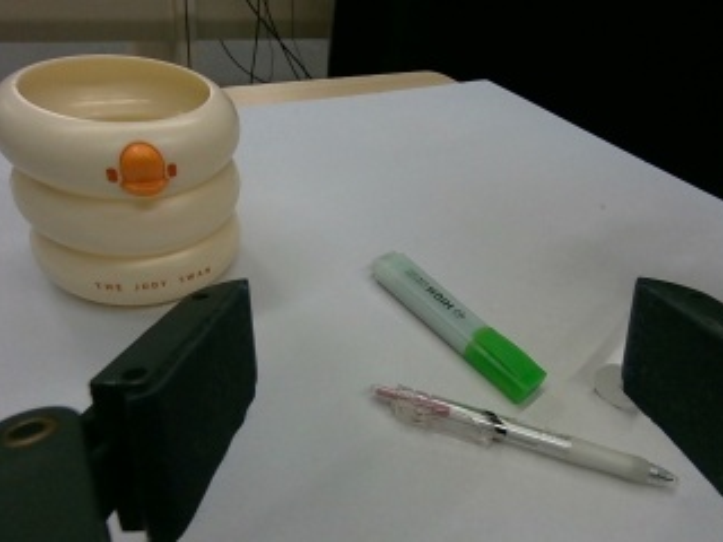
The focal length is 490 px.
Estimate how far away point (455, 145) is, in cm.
49.6
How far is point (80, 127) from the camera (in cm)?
19.2
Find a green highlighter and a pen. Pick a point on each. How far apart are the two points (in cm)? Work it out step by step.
Green highlighter: pixel (491, 353), depth ≈ 26.1 cm
Pen: pixel (428, 412), depth ≈ 23.8 cm
Difference across the image ≈ 4.3 cm
Depth difference = 26.1 − 23.8 = 2.3 cm
Straight-line distance = √(difference across the image² + depth difference²) = √(4.3² + 2.3²) = 4.9 cm
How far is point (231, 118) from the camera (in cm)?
23.3
